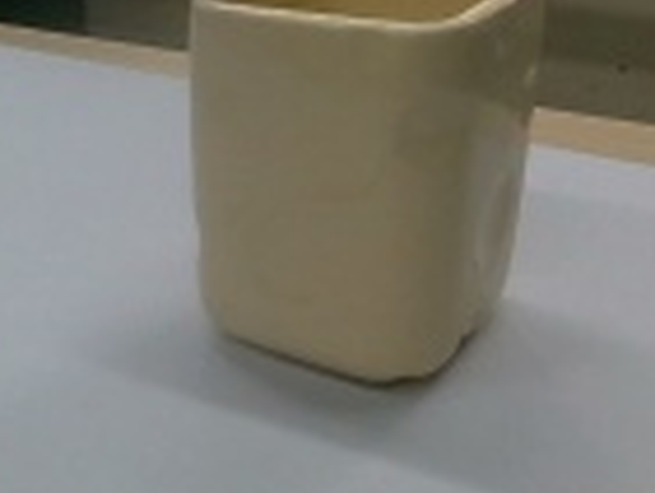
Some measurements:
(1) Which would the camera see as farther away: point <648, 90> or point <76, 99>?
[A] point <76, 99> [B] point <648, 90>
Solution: [B] point <648, 90>
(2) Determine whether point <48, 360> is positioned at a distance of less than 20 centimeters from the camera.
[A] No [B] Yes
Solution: [A] No
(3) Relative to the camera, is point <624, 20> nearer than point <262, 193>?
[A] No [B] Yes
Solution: [A] No
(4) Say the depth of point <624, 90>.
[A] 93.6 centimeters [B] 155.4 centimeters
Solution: [B] 155.4 centimeters
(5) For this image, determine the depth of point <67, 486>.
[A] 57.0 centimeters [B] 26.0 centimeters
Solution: [B] 26.0 centimeters
